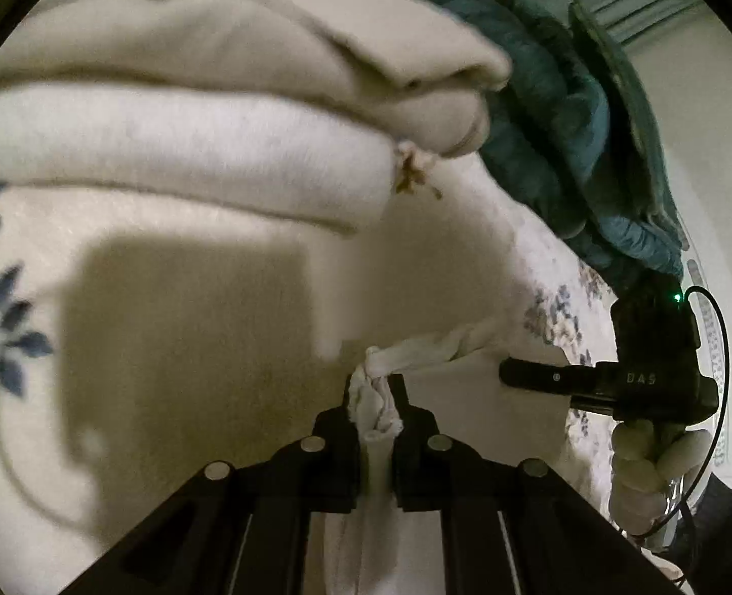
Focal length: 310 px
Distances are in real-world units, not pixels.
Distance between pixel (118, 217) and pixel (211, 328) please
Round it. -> 0.11 metres
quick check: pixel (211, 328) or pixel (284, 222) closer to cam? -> Pixel (211, 328)
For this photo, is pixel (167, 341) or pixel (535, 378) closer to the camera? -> Pixel (167, 341)
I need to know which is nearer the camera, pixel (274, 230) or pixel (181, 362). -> Pixel (181, 362)
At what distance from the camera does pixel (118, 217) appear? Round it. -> 0.16 metres
